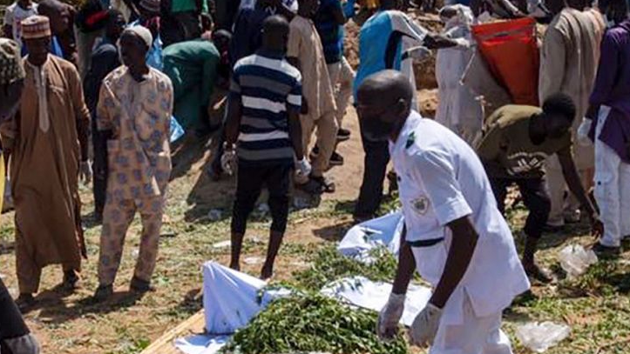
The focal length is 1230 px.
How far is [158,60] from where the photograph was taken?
1097 cm

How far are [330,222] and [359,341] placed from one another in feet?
10.7

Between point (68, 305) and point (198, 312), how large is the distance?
97 centimetres

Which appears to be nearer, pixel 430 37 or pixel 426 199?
pixel 426 199

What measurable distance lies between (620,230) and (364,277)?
2.00 meters

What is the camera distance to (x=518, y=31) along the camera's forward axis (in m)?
8.83

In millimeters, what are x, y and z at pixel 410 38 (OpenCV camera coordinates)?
(774, -1123, 10138)

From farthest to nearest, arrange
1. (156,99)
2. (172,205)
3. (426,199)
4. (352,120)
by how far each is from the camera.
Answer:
1. (352,120)
2. (172,205)
3. (156,99)
4. (426,199)

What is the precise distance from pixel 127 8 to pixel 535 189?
17.8 feet

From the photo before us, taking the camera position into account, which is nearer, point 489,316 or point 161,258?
point 489,316

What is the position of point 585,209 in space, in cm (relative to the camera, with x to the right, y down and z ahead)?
(184, 22, 853)

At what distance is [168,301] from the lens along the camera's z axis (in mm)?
8072

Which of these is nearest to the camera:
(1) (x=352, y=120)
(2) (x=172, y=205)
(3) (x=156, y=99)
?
(3) (x=156, y=99)

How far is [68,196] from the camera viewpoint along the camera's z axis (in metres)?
7.79

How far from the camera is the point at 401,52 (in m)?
10.1

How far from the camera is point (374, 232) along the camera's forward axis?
27.7ft

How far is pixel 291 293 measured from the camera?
23.4ft

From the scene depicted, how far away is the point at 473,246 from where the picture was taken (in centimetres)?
460

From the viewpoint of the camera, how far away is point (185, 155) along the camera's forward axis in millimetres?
11699

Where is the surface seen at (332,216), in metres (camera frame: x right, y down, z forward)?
(0.14, 0.32, 10.04)

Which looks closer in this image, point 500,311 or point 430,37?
point 500,311

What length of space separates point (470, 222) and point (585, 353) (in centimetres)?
232

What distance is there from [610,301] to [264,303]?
211 centimetres
